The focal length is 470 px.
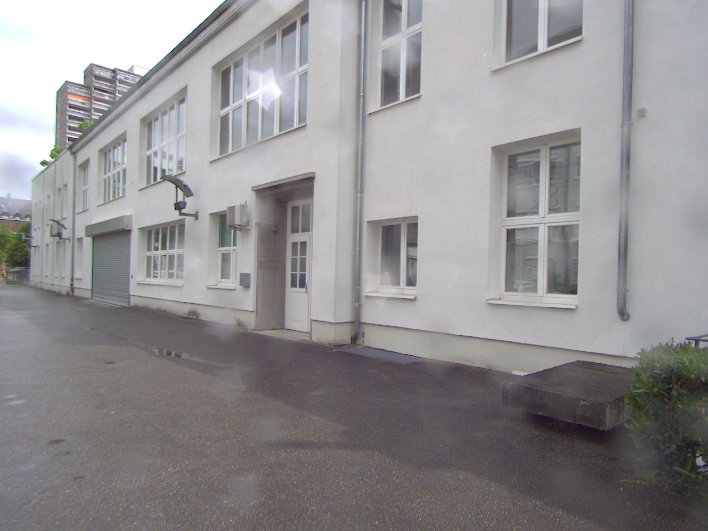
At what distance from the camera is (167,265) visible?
2022 cm

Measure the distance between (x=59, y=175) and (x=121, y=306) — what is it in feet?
59.0

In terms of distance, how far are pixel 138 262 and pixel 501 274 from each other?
15.6 meters

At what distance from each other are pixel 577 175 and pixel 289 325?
7.62 m

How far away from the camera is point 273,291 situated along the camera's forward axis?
12.1 metres

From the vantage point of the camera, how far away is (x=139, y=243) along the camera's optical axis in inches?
733

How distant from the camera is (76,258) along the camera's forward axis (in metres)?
26.8

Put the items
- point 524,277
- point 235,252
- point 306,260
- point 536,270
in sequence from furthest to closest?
point 235,252
point 306,260
point 524,277
point 536,270

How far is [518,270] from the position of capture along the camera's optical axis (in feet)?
28.9

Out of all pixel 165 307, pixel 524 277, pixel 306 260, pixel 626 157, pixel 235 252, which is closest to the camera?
pixel 626 157

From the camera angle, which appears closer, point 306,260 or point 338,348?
point 338,348

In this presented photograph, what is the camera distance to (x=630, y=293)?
20.2 feet

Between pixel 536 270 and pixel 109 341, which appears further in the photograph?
pixel 109 341

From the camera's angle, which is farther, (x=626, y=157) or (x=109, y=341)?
(x=109, y=341)

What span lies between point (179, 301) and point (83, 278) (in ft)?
43.3

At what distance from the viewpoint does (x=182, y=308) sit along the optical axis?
1501 centimetres

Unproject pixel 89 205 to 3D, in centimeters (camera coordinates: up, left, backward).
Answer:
(307, 1413, -2399)

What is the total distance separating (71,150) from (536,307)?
28.9 meters

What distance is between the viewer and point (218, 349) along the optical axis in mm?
8635

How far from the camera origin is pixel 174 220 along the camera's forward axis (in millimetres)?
16386

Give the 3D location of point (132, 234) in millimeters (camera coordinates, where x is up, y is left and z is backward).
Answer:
(1223, 9166, -18731)

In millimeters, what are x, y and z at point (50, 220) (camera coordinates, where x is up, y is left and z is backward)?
(2781, 19455, -28648)

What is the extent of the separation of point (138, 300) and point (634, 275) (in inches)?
678
